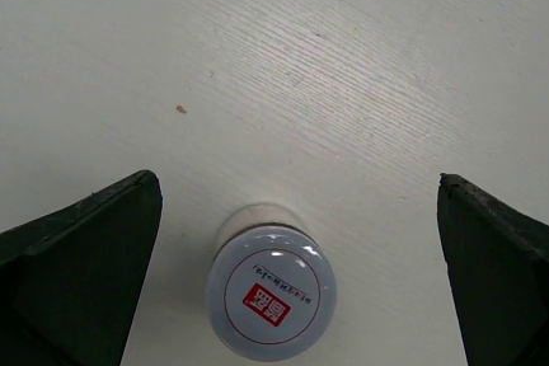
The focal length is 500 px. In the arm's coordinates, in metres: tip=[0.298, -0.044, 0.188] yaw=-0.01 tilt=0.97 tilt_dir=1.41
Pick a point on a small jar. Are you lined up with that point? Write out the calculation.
Small jar: at (271, 278)
Where the gripper would land if lowered vertically: (252, 171)
Offset right in the picture ≈ 0.001 m
Offset up in the picture ≈ -0.047 m
Picture right, in the arm's axes = (cos(yaw), sin(yaw)) = (cos(-0.01), sin(-0.01)) = (1.000, -0.010)
Picture up, in the arm's axes = (-sin(yaw), cos(yaw)) = (0.010, 1.000)
Move = offset right * picture right + offset up * picture up = 0.001 * (1.000, -0.010) + (-0.047) * (0.010, 1.000) = (0.001, -0.047) m
New position = tip + move = (0.298, -0.044) + (0.001, -0.047) = (0.299, -0.091) m
Distance to move = sqrt(0.001^2 + (-0.047)^2) = 0.047 m
Lined up (within 0.02 m)? 0.047 >= 0.02, so no
